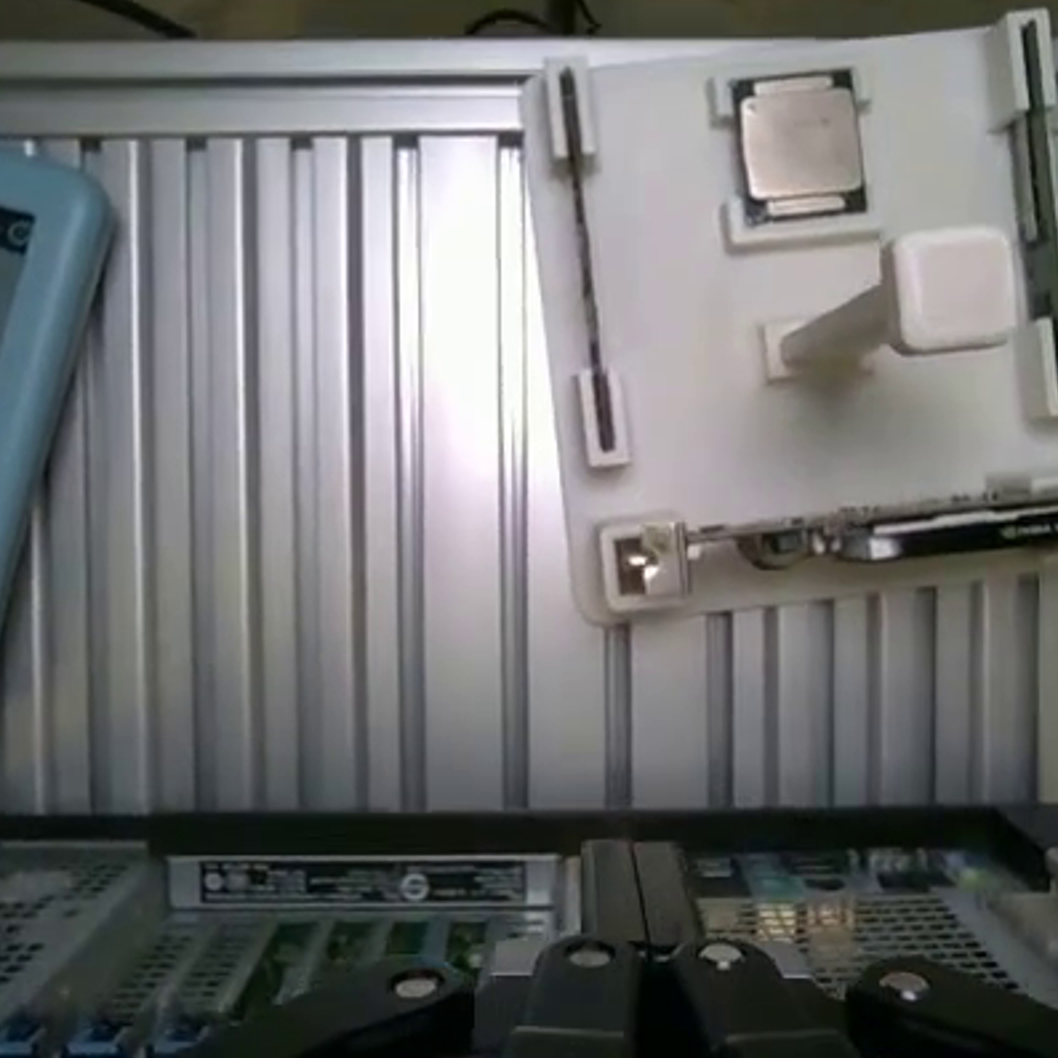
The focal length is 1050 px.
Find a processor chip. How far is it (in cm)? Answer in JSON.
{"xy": [800, 123], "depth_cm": 37.4}
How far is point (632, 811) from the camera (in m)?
0.39
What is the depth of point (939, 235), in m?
0.25
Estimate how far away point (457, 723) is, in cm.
39.8
